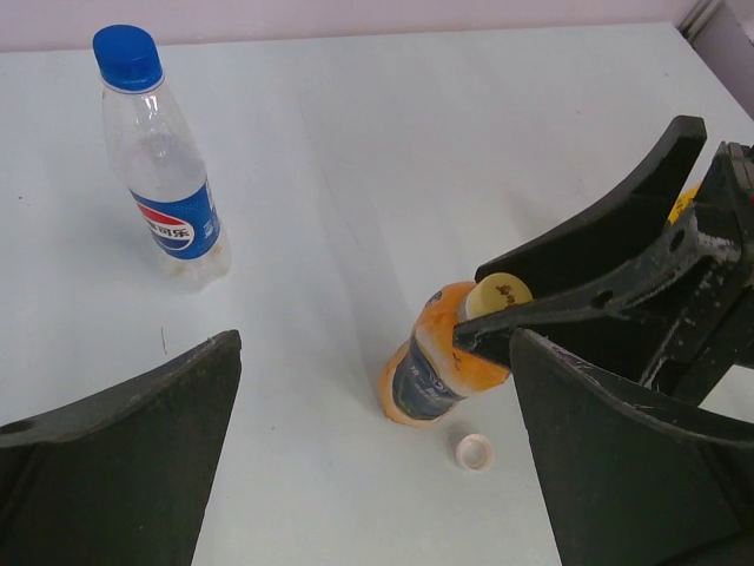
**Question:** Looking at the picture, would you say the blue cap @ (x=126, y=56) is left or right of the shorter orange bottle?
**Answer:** left

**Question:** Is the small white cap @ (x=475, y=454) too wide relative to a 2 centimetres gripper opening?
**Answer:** yes

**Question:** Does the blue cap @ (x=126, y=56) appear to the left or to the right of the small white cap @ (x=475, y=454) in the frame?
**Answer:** left

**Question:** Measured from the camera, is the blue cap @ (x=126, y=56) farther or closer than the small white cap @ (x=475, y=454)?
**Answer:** closer

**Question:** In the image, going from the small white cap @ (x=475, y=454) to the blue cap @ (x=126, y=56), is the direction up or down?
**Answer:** up

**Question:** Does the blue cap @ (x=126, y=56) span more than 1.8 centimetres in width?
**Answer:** yes

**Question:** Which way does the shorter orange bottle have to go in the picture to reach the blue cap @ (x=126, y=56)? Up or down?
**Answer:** up

